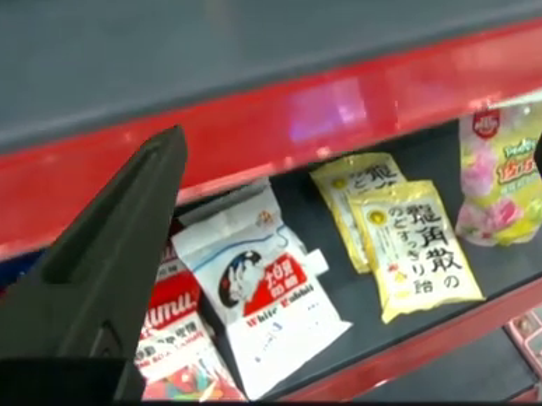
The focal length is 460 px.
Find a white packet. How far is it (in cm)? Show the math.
Position in the image: (241, 252)
Endpoints: (223, 212), (301, 364)
Apparent span = √((301 - 223)² + (364 - 212)²) = 171 px
Physical span ≈ 20.8 cm
Distance = focal length × physical span / apparent span = 460 × 20.8 / 171 = 56.0 cm
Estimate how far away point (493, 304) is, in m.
0.586
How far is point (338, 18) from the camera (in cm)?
24.7
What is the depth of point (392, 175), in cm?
69.6
